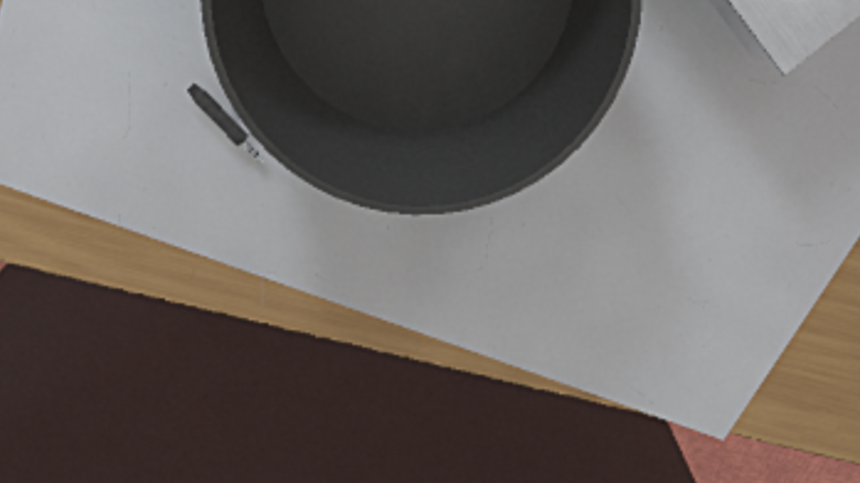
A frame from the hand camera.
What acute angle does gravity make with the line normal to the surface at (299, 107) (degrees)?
83

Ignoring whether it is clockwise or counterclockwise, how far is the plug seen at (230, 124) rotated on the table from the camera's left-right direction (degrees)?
51

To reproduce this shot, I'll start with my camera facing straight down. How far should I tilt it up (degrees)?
25

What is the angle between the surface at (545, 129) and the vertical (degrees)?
6

